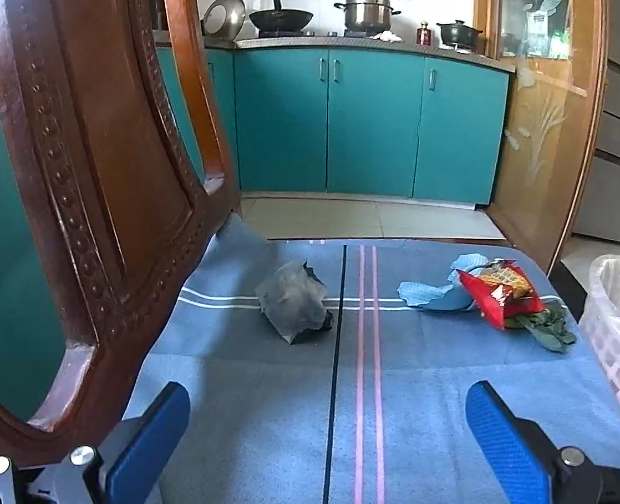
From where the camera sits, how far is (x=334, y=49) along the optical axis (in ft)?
4.215

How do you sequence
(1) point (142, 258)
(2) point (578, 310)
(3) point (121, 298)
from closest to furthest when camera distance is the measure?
(3) point (121, 298) < (1) point (142, 258) < (2) point (578, 310)

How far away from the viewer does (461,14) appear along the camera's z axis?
148.6cm

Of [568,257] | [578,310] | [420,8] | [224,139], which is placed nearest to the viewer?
[224,139]

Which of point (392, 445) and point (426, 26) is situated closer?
point (392, 445)

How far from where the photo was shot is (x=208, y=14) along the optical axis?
4.625ft

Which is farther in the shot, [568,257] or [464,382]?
[568,257]

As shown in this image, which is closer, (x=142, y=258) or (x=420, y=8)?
(x=142, y=258)

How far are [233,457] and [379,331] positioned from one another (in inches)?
6.67

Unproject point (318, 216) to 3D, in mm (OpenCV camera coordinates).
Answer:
(35, -156, 1504)

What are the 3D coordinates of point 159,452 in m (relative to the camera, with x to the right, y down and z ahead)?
(-0.044, 0.056, 0.079)

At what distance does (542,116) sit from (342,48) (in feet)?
2.857

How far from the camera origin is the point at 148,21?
22.2 cm

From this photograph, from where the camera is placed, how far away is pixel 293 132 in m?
1.492

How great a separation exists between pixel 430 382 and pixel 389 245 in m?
0.205

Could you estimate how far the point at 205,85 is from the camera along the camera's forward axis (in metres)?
0.351

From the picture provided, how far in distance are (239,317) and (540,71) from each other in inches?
58.31

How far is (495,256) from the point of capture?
1.281ft

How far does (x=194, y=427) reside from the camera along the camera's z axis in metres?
0.214

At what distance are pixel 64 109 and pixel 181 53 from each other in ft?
0.722

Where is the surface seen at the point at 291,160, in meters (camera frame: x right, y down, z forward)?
(-0.086, -0.431, 1.561)

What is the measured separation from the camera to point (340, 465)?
0.189m

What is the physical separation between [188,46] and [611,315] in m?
0.513
